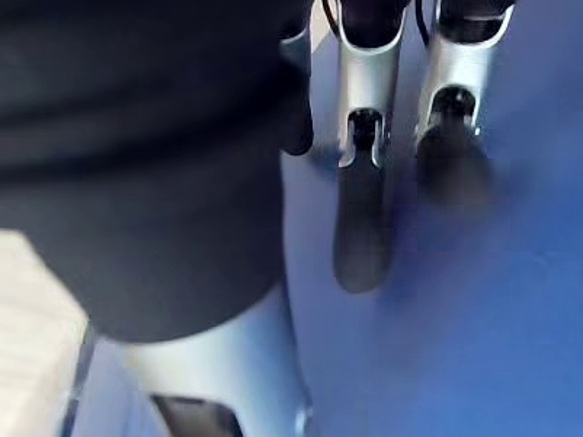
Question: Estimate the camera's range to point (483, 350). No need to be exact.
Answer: 0.10 metres

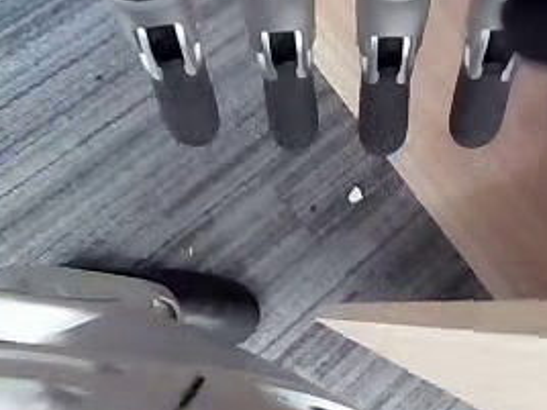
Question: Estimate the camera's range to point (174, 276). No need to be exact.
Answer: 0.61 metres

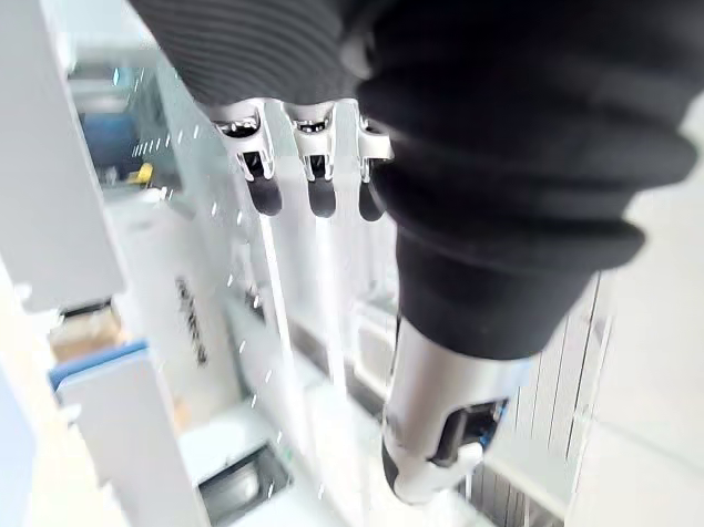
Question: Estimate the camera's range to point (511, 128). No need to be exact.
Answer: 0.04 metres

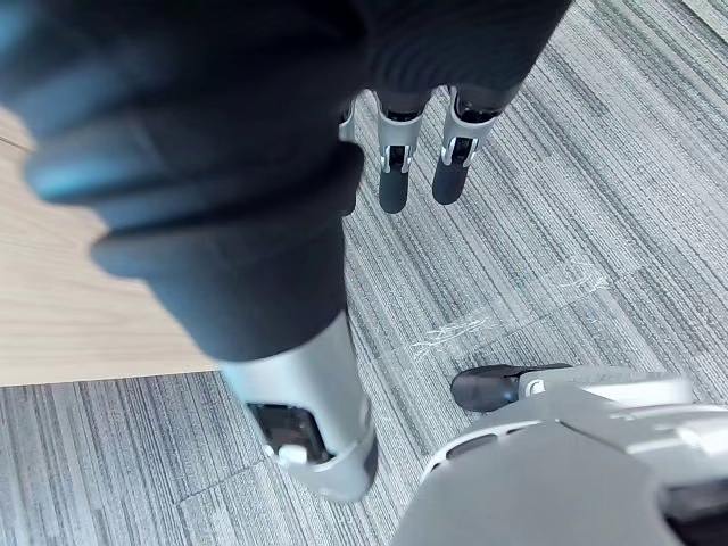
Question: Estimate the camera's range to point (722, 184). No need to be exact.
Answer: 0.49 metres

